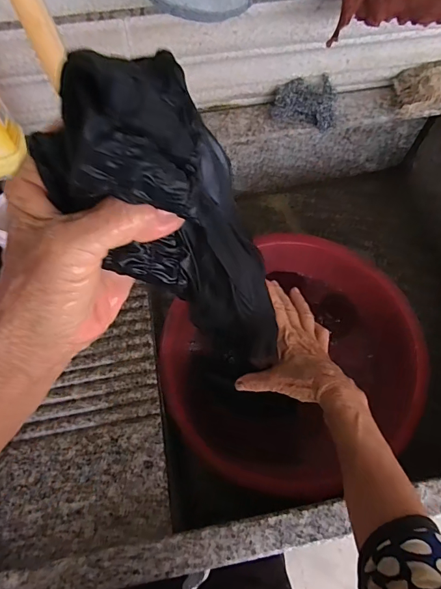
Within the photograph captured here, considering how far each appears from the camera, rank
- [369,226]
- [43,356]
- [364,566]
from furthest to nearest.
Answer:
[369,226] > [364,566] > [43,356]

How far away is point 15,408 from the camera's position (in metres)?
0.216

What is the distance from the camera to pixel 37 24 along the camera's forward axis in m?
0.312

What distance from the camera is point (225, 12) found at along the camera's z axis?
1.423 ft

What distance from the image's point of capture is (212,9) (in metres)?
0.421

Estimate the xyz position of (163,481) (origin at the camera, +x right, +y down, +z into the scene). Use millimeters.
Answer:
(-66, 219, 466)

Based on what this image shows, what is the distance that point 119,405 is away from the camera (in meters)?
0.517

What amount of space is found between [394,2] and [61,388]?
1.965ft

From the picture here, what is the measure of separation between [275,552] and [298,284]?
401 millimetres

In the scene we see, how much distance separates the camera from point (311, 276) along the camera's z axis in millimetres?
677

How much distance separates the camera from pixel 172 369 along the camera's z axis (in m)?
0.577

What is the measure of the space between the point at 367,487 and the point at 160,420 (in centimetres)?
26.5

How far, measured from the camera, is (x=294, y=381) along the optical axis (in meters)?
0.404

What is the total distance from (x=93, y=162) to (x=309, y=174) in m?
0.702

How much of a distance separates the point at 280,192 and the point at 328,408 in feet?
1.756

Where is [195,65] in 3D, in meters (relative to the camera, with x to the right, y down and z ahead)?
(-0.032, -0.302, 0.550)

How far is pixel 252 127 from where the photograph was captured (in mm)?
610

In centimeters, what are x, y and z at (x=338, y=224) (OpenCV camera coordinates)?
(22.9, -13.4, 78.1)

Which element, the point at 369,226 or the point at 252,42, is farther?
the point at 369,226

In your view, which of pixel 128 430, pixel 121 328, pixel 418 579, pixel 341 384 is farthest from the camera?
pixel 121 328

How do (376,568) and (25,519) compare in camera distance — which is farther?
(25,519)

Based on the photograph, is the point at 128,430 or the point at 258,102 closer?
the point at 128,430

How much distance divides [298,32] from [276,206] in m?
0.325
